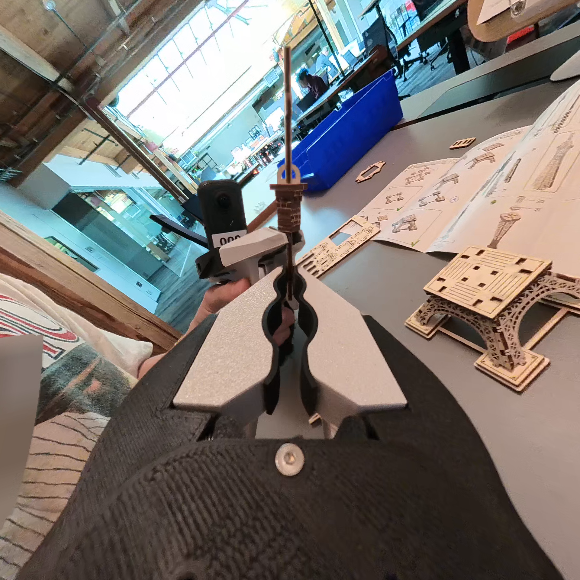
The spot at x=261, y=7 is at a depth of 475.2 centimeters.
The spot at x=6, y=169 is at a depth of 355.8 centimeters.
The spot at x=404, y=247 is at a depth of 27.8 centimeters.
